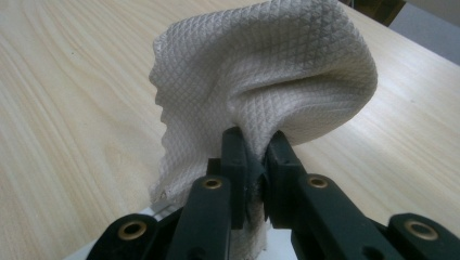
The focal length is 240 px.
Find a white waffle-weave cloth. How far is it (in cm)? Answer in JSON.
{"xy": [271, 69], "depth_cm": 8.6}
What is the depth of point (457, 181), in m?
0.179
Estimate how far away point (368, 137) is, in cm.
19.3
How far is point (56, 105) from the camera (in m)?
0.173
